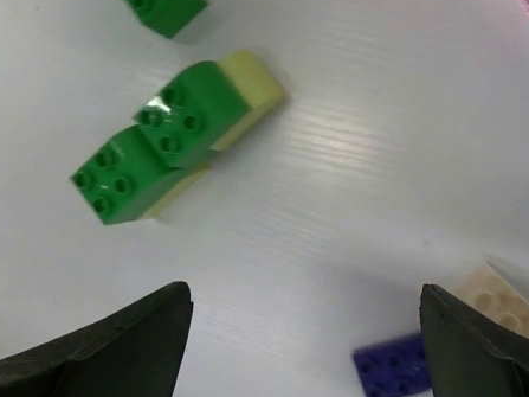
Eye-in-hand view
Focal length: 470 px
The distance from the camera to the purple lego at pixel (391, 367) is 25.4 centimetres.
To bring the tool in line with the purple lego at pixel (391, 367), nudge it right.
